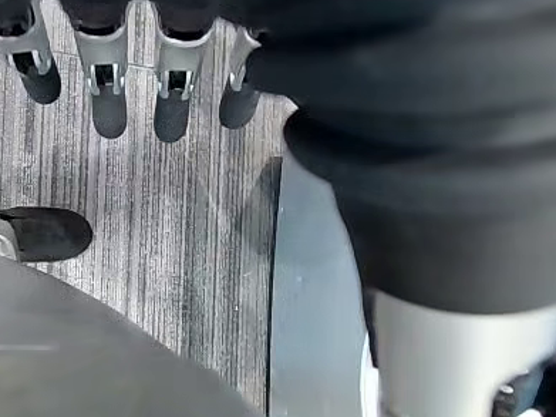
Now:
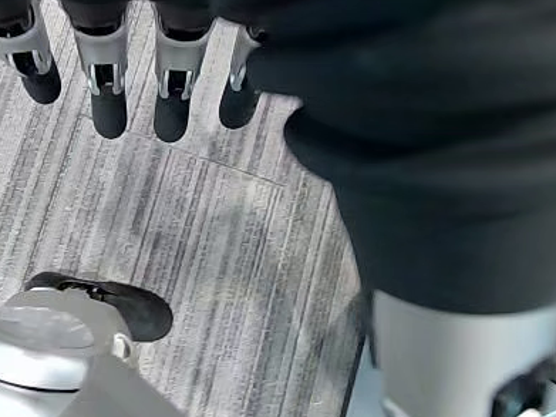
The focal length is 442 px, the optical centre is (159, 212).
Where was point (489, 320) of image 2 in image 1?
on the gripper
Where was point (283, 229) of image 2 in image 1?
hidden
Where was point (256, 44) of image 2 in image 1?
on the gripper
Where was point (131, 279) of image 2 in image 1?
[39, 201]
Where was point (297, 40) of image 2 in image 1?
on the gripper
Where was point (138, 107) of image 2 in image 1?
out of view
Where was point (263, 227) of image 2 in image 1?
hidden
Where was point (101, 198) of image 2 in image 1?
out of view
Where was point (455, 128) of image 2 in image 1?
on the gripper
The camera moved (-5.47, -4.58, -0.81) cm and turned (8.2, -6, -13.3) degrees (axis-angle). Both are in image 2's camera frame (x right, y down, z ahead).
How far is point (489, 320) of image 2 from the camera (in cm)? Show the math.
Same point in image 1: it moves with the camera, so can't triangulate
Depth ≈ 6.2 cm
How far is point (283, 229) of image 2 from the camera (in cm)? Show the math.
Same point in image 1: hidden, so can't triangulate
Depth ≈ 58.4 cm
